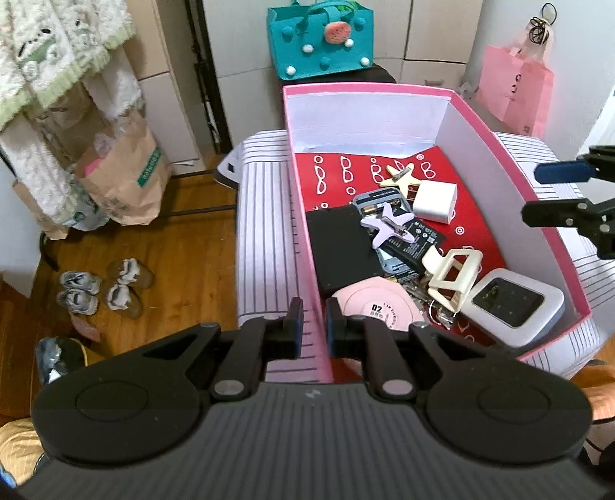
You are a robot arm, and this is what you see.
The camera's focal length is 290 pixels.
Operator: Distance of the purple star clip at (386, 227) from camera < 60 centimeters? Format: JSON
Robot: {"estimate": true}
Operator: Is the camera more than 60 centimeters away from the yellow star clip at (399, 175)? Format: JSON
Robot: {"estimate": false}
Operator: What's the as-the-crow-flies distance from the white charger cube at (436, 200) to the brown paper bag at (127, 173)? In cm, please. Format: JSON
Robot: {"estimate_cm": 89.6}
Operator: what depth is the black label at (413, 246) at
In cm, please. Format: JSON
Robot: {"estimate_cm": 25.9}
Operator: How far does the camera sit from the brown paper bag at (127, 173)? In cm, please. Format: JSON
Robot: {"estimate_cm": 78.1}
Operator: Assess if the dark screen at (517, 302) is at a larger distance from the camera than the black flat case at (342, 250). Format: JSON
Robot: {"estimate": false}
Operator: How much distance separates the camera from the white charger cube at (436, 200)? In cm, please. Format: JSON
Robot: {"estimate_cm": 28.0}
